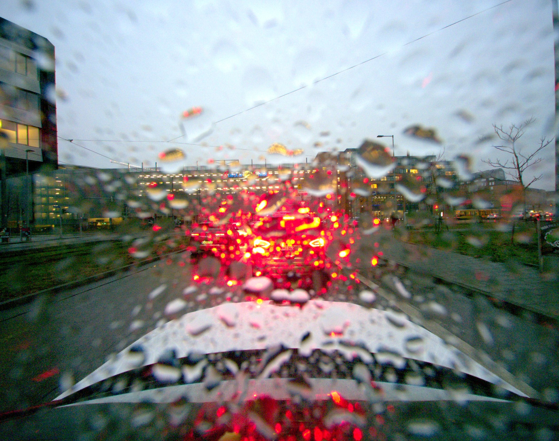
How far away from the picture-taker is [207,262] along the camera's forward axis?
9892 mm

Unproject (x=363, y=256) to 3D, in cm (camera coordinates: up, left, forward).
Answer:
(-146, -342, 857)

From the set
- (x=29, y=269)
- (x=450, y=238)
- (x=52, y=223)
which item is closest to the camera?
(x=29, y=269)

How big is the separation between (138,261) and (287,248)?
6.10m

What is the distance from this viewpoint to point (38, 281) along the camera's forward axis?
17.6ft

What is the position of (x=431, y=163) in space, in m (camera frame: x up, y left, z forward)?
(3.96, -10.68, 14.64)

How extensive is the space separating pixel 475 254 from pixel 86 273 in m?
12.2

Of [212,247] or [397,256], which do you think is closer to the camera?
[397,256]

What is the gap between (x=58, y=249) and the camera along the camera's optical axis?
13594mm

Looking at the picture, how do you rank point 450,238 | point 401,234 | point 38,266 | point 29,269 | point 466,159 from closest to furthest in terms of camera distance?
1. point 29,269
2. point 38,266
3. point 450,238
4. point 466,159
5. point 401,234

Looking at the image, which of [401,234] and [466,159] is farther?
[401,234]

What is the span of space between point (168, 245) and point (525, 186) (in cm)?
1774

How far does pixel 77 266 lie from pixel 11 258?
577 centimetres

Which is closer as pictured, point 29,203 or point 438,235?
point 438,235

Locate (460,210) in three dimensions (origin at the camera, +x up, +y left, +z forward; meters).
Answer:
(2.74, -52.20, 60.06)

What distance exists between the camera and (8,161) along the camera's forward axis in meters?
22.9

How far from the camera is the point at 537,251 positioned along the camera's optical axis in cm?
508

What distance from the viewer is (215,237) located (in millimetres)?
10002

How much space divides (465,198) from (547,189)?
36.0m

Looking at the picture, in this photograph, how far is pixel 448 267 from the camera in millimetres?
5950

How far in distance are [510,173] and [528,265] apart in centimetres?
487

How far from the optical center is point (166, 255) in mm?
9494

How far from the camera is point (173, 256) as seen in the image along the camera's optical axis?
9635 millimetres
